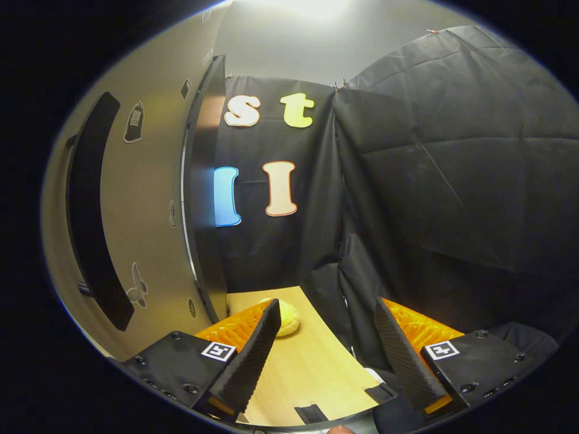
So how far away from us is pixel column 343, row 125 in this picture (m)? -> 0.89 m
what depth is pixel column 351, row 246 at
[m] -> 0.96 m
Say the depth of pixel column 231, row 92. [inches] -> 33 in
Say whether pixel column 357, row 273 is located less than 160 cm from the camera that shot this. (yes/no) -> yes
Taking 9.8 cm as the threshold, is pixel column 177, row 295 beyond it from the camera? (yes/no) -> yes
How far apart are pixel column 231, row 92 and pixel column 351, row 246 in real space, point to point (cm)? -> 119 cm
